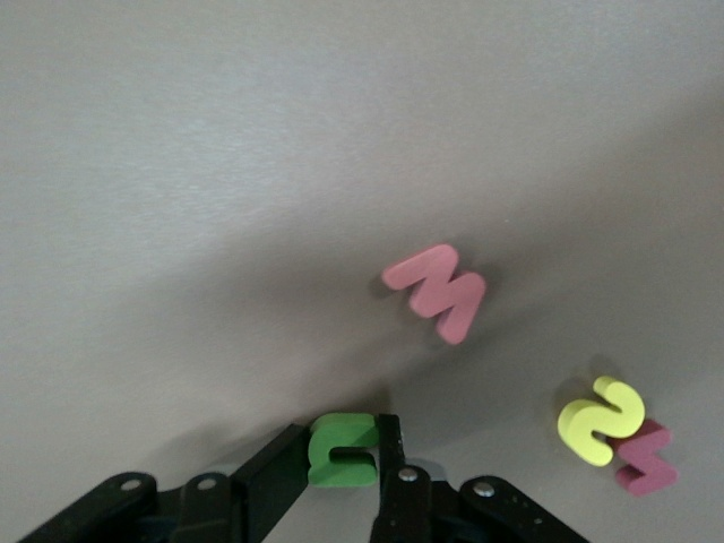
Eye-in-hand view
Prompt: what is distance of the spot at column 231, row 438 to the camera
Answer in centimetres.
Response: The spot at column 231, row 438 lies at roughly 15.3 cm from the camera.

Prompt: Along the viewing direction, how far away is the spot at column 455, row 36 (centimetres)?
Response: The spot at column 455, row 36 appears at a camera distance of 14.6 cm.

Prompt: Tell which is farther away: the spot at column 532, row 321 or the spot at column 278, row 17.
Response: Of the spot at column 532, row 321 and the spot at column 278, row 17, the one sitting further away is the spot at column 532, row 321.

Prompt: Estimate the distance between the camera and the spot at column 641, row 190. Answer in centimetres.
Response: The camera's distance to the spot at column 641, row 190 comes out to 16.0 cm.

